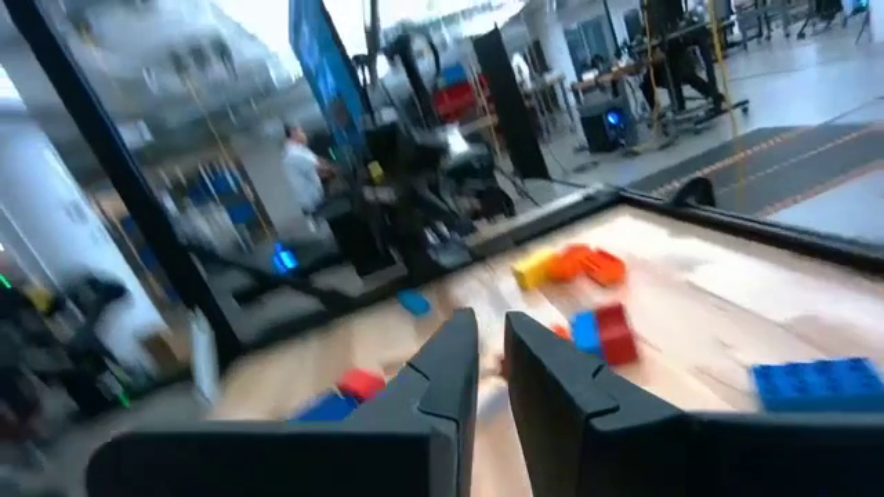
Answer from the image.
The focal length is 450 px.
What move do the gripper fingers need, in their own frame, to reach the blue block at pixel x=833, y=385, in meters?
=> Right: 0.220 meters, down: 0.115 meters, forward: 0.128 meters.
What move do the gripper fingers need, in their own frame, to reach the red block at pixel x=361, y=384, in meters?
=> Left: 0.107 meters, down: 0.243 meters, forward: 0.298 meters.
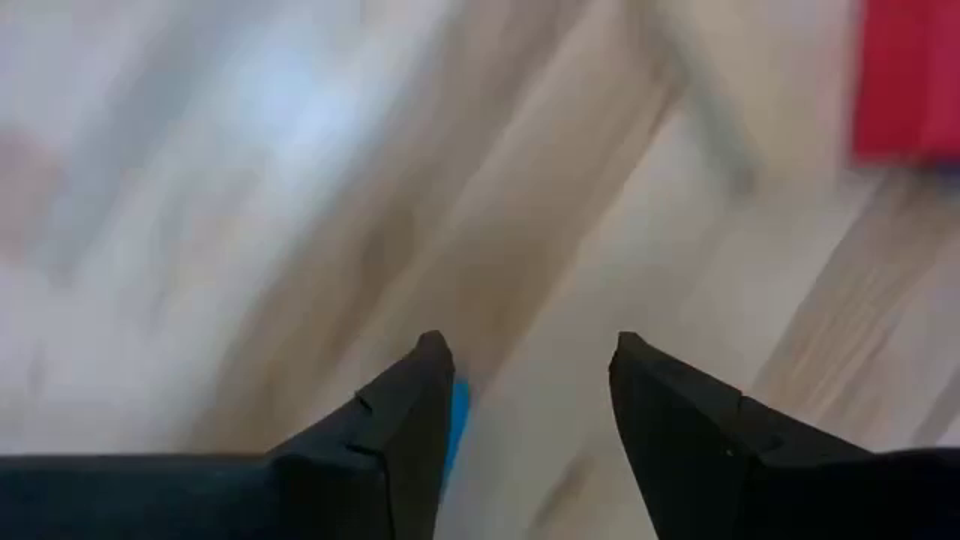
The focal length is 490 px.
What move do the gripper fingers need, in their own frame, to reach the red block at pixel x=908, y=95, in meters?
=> Right: 0.132 meters, up: 0.057 meters, forward: 0.077 meters.
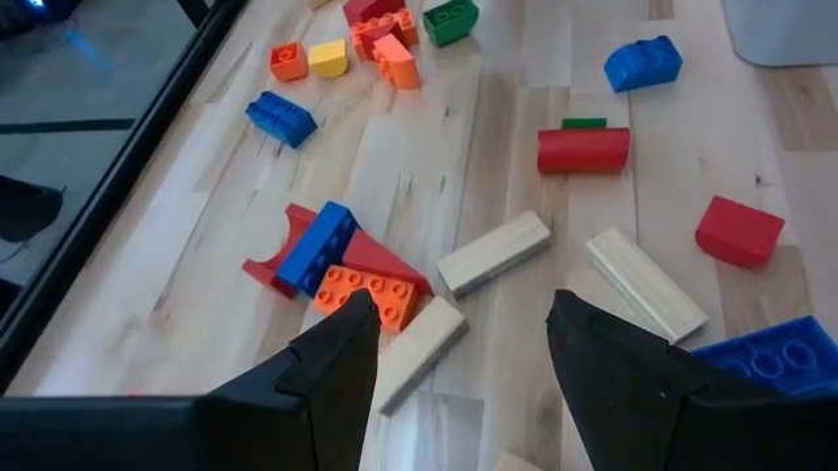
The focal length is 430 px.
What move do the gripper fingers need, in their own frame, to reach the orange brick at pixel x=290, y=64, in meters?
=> Left: 0.146 meters, up: 0.076 meters, forward: 0.365 meters.
